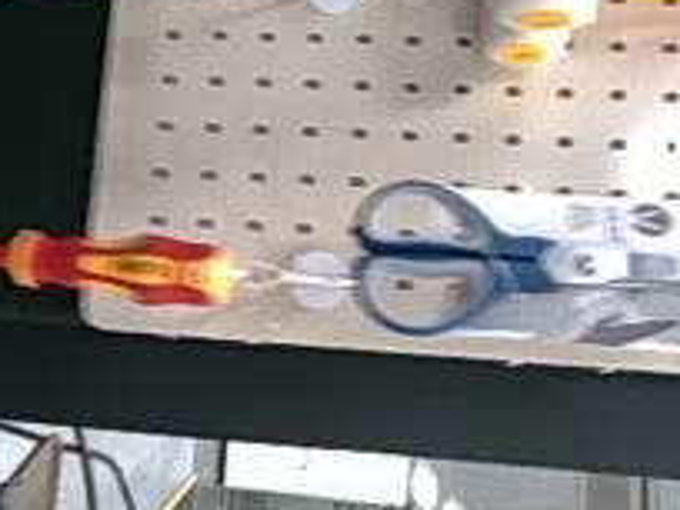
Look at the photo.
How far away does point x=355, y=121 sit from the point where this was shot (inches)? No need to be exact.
17 inches
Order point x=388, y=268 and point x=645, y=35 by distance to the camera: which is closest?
Point x=388, y=268
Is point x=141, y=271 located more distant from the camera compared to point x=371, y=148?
No
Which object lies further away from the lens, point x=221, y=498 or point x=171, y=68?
Point x=221, y=498
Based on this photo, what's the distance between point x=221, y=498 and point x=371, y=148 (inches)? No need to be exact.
177 inches
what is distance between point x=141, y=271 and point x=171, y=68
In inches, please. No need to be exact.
7 inches
